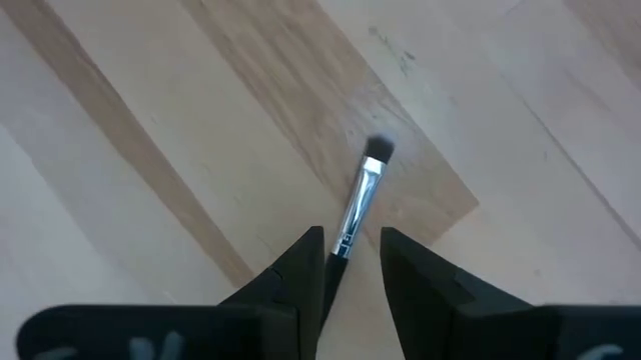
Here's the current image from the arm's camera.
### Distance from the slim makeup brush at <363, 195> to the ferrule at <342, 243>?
Approximately 2.1 cm.

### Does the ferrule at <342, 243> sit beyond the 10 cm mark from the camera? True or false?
True.

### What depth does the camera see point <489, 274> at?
Approximately 13.0 cm.

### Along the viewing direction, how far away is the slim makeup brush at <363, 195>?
Approximately 12.9 cm.

